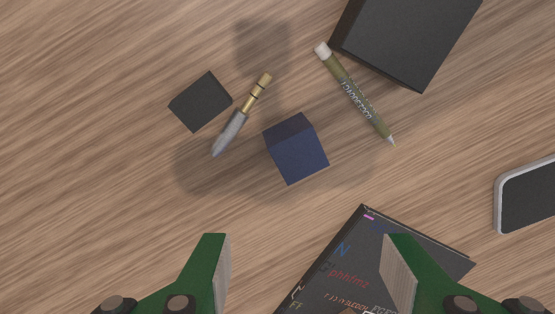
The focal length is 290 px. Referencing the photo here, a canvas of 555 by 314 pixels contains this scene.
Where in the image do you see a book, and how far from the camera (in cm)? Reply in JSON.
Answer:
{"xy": [358, 267], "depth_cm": 26.0}

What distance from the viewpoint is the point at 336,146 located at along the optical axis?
0.215 metres

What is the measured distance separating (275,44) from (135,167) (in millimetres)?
125

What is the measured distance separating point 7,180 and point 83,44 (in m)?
0.107

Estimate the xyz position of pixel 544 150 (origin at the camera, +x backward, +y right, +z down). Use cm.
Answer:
(-24.9, 23.2, -0.6)

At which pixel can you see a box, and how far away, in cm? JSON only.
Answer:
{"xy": [402, 36], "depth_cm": 16.3}

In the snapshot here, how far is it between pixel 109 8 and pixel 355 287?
28.7cm

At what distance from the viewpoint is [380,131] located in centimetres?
20.7

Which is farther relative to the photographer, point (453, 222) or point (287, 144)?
point (453, 222)

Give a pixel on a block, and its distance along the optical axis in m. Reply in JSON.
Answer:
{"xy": [200, 102], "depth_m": 0.170}

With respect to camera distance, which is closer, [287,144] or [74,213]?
[287,144]

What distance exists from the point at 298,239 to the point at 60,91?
19.9 cm

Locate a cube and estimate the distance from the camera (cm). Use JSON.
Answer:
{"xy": [295, 148], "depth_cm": 17.6}

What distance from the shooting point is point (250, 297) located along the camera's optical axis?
0.885 ft

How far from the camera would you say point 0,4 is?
0.485 feet

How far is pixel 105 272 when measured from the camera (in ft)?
0.757

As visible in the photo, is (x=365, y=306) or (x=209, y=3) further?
(x=365, y=306)

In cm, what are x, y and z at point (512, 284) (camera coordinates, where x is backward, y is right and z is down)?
(-32.8, 27.0, 14.7)

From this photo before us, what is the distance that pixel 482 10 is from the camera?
0.618ft

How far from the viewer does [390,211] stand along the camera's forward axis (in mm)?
251

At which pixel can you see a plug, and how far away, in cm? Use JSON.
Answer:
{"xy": [238, 118], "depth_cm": 18.3}

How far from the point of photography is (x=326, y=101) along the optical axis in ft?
0.651

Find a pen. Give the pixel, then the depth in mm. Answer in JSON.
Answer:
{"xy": [353, 91], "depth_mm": 190}
